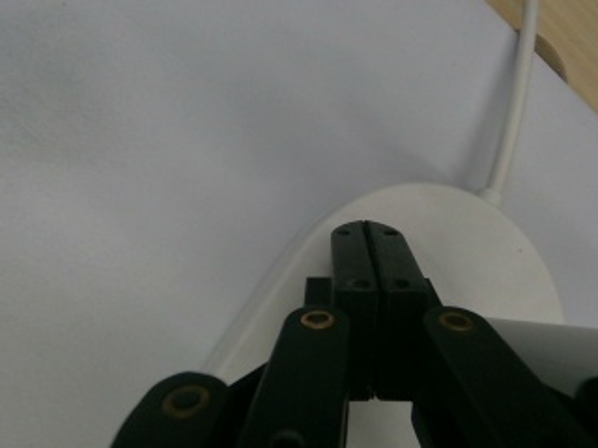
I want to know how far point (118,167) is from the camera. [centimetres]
12.9 cm
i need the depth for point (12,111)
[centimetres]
12.4 cm
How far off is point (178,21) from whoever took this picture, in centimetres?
14.0 cm
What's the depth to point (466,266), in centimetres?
12.7 cm
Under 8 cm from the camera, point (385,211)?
no
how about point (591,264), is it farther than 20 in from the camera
no
